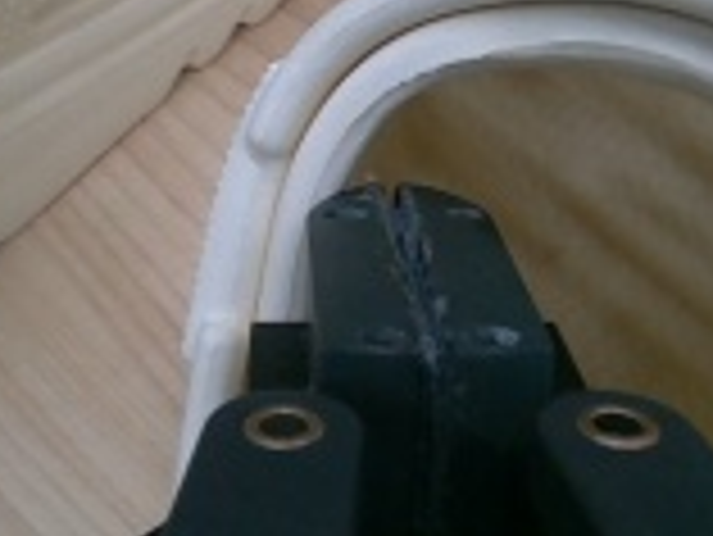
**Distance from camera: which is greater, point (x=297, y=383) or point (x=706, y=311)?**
point (x=706, y=311)

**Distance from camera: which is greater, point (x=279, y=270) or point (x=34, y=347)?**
point (x=34, y=347)

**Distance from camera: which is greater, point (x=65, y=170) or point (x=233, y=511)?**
point (x=65, y=170)

